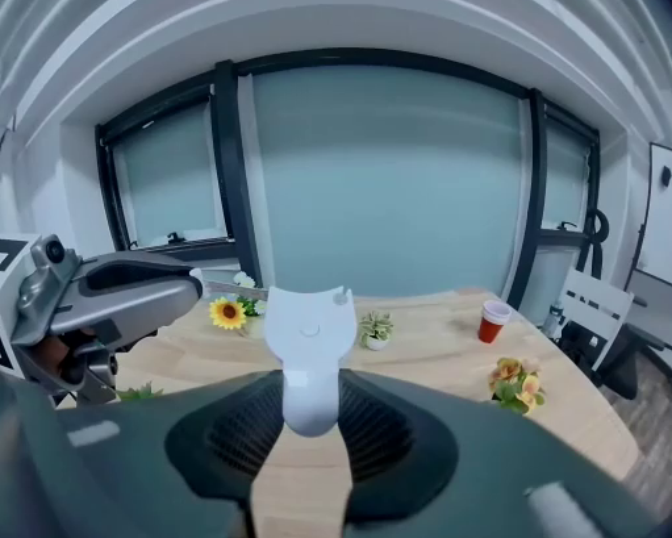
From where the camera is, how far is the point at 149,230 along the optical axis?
882 mm

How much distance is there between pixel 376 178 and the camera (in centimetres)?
90.5

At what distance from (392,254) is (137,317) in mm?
1066

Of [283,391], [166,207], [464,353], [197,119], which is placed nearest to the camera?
[283,391]

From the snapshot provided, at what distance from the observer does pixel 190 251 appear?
87.8 cm

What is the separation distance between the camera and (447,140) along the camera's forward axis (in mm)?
847

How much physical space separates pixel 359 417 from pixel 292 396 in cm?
3.8

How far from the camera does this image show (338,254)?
1.04 m

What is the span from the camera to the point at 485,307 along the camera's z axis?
456mm

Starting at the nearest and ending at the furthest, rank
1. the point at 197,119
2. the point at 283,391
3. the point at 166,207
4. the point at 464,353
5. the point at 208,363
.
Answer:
the point at 283,391, the point at 208,363, the point at 464,353, the point at 197,119, the point at 166,207

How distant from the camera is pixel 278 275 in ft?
3.50

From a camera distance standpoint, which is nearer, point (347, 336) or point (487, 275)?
point (347, 336)

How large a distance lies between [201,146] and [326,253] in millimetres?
849

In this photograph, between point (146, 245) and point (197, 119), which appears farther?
point (146, 245)

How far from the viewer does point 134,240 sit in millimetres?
879

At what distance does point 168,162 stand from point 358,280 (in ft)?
4.05

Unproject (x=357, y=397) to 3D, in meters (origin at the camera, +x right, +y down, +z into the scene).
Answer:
(0.011, 0.061, 0.085)

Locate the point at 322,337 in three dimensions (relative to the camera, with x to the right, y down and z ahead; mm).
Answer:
(-7, 40, 111)

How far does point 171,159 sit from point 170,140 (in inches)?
4.24

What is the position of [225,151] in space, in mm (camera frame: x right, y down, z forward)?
(-468, -518, 706)

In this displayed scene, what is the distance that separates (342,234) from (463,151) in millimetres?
784

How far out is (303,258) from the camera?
1036mm

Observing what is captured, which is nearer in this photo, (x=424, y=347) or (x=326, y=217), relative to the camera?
(x=424, y=347)
